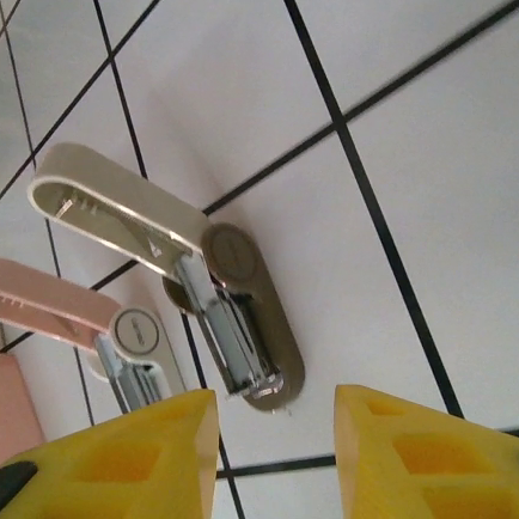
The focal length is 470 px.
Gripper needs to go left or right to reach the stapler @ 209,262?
left
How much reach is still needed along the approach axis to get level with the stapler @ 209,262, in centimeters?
7
